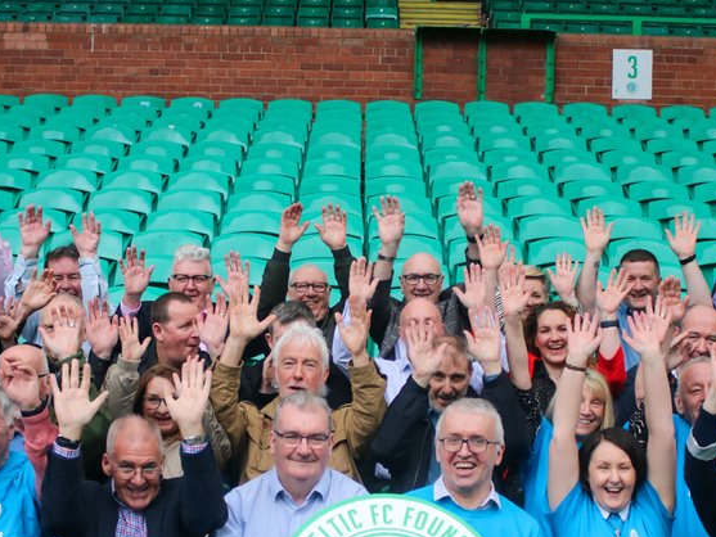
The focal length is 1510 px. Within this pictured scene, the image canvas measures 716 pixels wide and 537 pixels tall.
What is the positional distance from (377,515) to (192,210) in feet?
17.0

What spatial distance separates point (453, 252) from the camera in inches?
338

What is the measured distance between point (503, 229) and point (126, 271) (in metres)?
3.34

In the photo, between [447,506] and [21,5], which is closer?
[447,506]

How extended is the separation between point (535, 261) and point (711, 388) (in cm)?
378

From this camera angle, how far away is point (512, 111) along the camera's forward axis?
13671 mm

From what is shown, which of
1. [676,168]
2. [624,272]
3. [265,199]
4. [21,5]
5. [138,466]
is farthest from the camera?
[21,5]

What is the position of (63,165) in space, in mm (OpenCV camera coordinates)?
(-2061, -725, 10551)

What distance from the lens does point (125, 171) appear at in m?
10.2

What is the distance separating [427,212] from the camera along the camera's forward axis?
368 inches

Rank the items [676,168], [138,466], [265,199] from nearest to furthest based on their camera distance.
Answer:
[138,466] < [265,199] < [676,168]

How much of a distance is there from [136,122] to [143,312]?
630 cm

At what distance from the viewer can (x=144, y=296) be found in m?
8.01

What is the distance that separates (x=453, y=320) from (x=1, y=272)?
2081 millimetres

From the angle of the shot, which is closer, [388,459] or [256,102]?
[388,459]

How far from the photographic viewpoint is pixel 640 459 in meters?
4.68

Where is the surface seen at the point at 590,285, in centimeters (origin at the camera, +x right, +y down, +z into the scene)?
(98, 8, 642)

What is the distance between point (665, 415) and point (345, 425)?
1060 millimetres

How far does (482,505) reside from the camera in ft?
15.1

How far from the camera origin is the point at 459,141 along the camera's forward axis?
11669 millimetres

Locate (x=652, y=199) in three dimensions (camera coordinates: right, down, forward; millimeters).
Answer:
(1955, -453, 10187)

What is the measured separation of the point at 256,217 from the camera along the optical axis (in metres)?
8.91

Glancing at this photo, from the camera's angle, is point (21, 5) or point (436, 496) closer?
point (436, 496)
